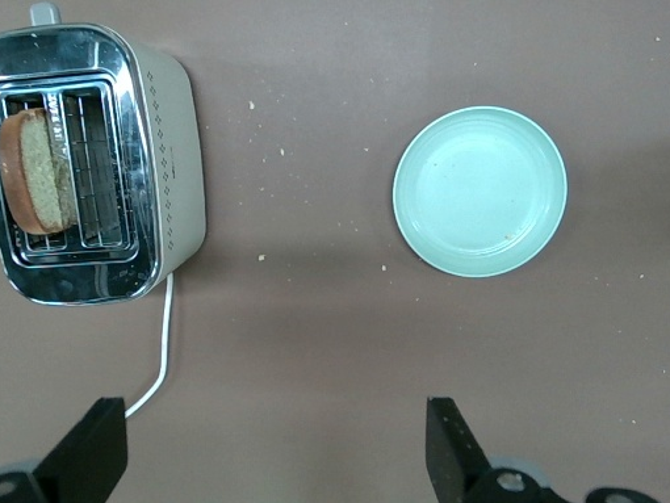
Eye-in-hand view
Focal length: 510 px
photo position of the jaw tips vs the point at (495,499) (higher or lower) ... higher
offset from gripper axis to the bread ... 8.5 inches left and 2.8 inches up
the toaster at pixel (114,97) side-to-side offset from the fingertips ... 6.1 inches left
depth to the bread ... 16.3 inches
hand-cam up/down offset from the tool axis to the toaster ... 5.5 inches up
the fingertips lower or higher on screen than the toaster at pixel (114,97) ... lower
